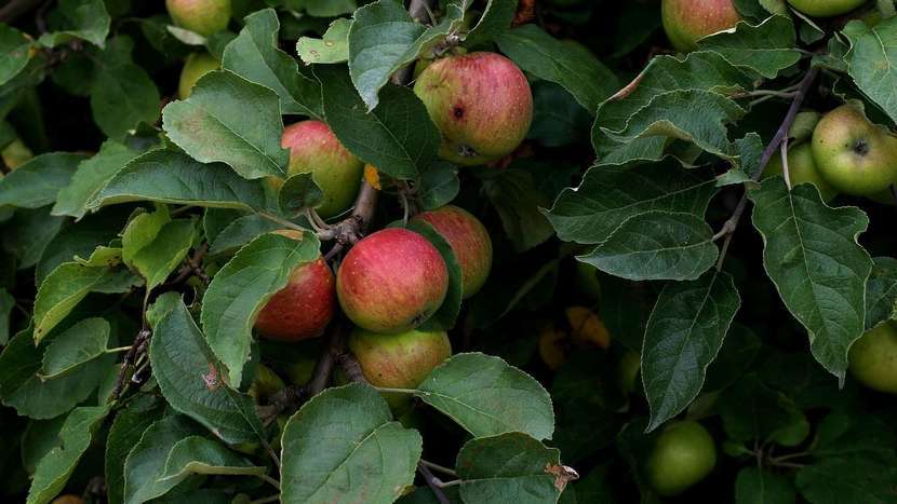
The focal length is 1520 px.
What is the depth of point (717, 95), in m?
0.847
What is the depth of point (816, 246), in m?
0.835
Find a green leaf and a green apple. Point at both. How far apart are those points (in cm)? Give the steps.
Green leaf: at (815, 266), depth ≈ 82.9 cm
Green apple: at (801, 169), depth ≈ 90.1 cm
Gap in the image plane ≈ 5.7 cm
Depth gap = 90.1 − 82.9 = 7.2 cm
Total distance = √(gap in the image plane² + depth gap²) = √(5.7² + 7.2²) = 9.2 cm
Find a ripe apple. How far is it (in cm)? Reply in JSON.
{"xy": [477, 106], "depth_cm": 89.4}
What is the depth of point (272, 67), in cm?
92.2
